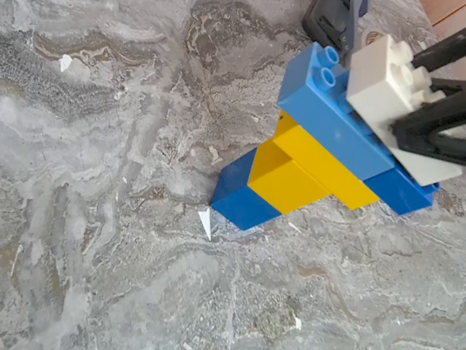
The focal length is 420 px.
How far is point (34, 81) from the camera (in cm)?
24.3
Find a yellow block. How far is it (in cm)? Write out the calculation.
Pixel: (297, 143)
Edges: (278, 126), (364, 205)
Size in pixels = √((364 - 278)² + (205 - 126)²) = 117 px
Physical size ≈ 6.0 cm
Distance = focal length × physical size / size in pixels = 420 × 6.0 / 117 = 21.5 cm
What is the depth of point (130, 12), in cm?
30.3
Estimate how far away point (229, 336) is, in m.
0.252
